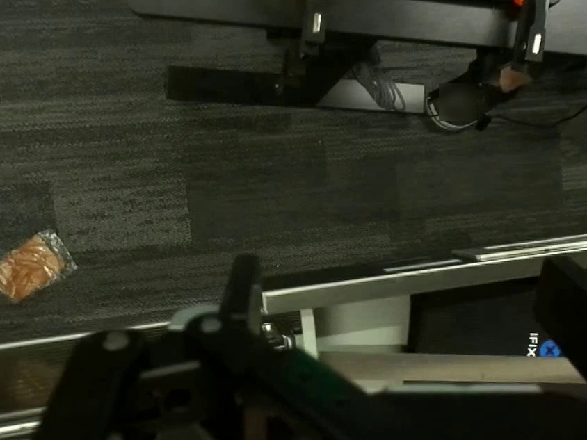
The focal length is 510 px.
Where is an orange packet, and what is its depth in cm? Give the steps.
Location: (27, 267)
Opposite edges: (18, 246), (43, 288)
Apparent size = sqrt((43 - 18)**2 + (288 - 246)**2) = 49 px
Actual size ~ 12.1 cm
Depth = focal length * actual size / apparent size = 510 * 12.1 / 49 = 125.9 cm
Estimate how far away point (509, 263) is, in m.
0.449
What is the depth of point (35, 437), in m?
0.081
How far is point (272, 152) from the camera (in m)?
1.361
